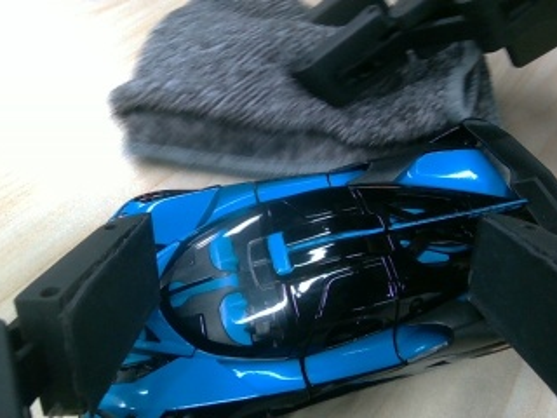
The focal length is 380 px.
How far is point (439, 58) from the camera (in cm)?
14.0
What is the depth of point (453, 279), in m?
0.10
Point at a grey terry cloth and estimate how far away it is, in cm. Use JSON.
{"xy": [213, 108], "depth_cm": 13.6}
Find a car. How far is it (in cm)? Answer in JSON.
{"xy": [314, 265], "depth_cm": 9.2}
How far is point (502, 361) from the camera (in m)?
0.12
